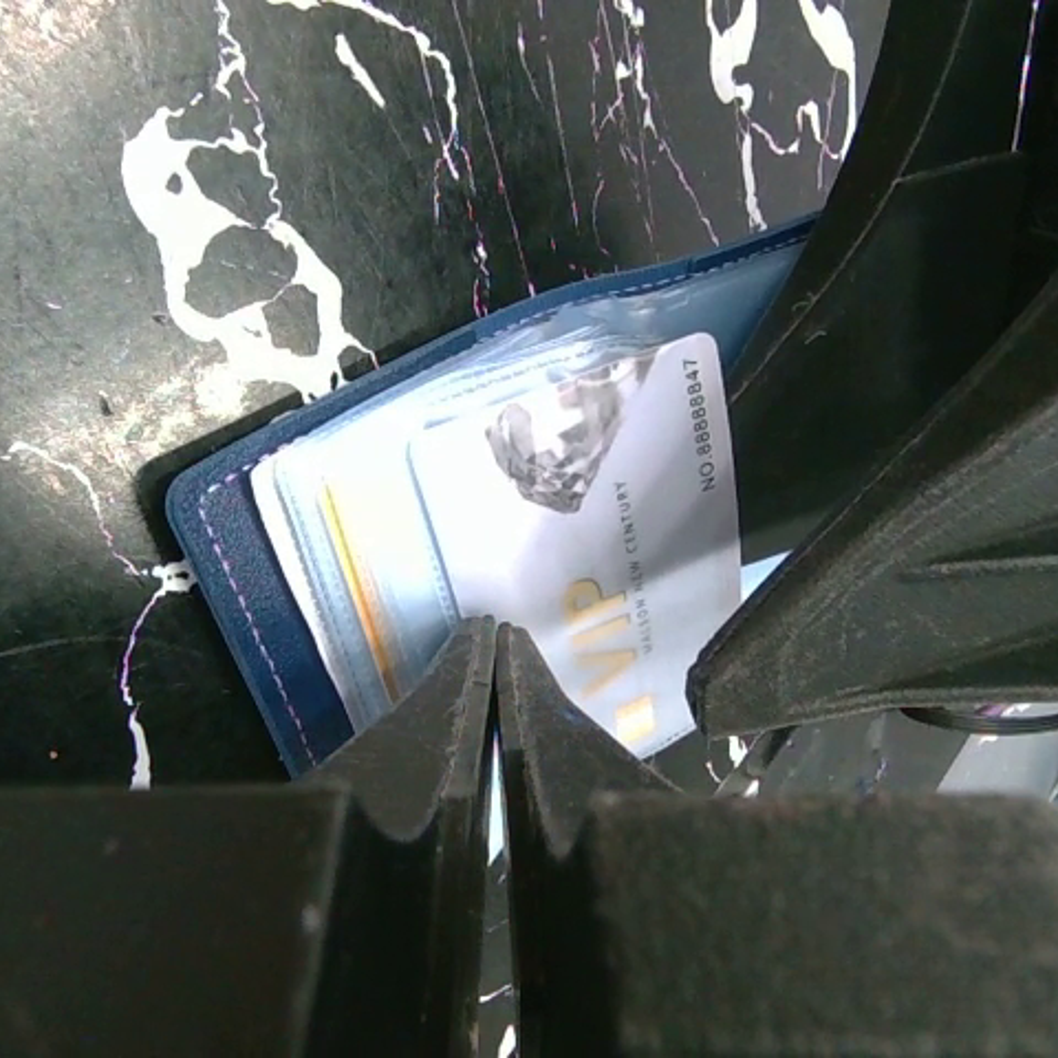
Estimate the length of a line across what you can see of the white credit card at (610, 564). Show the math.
True size ≈ 5.3 cm
Edges: (464, 615), (737, 521)
Size in the image = √((737 − 464)² + (615 − 521)²) = 289 px
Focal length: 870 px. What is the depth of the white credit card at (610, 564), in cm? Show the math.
Distance = focal length × true size ÷ size in the image = 870 × 5.3 ÷ 289 = 16.0 cm
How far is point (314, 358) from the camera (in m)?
0.130
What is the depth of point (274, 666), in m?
0.129
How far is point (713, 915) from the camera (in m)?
0.031
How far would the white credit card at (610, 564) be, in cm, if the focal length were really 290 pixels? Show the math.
Distance = focal length × true size ÷ size in the image = 290 × 5.3 ÷ 289 = 5.3 cm
